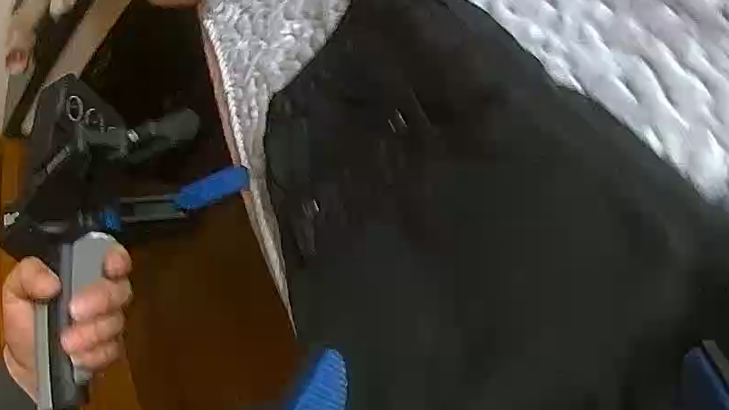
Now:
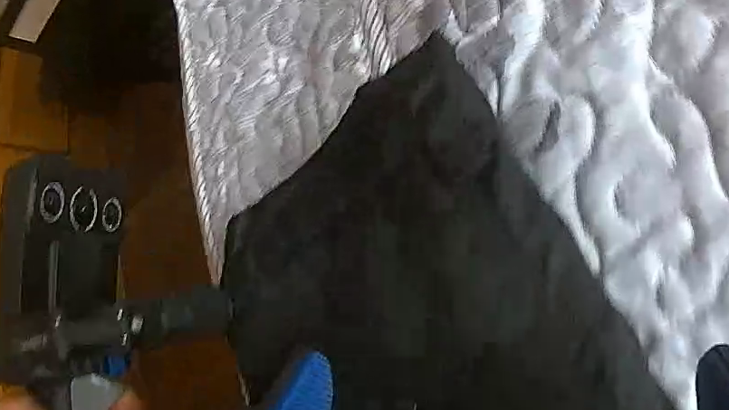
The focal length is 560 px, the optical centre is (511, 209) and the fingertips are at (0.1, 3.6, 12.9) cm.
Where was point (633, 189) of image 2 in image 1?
[517, 0]
